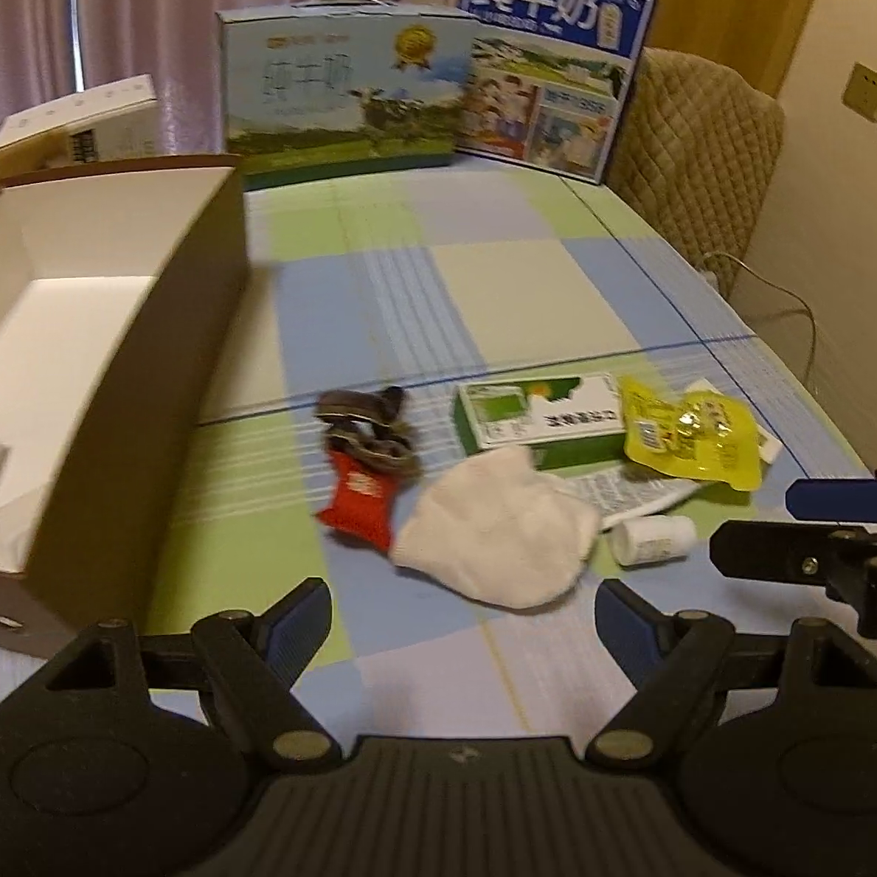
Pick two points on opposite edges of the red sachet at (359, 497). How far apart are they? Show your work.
True size ~ 3.7 cm
Edge pixels: (344, 532), (372, 471)
Apparent size = sqrt((372 - 344)**2 + (532 - 471)**2) = 67 px
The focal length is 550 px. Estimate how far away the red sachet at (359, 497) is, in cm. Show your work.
Depth = focal length * true size / apparent size = 550 * 3.7 / 67 = 30.4 cm
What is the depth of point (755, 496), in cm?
35.8
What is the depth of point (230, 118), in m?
0.429
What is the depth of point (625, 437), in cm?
33.9
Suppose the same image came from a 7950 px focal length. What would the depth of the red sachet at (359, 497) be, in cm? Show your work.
Depth = focal length * true size / apparent size = 7950 * 3.7 / 67 = 439.0 cm
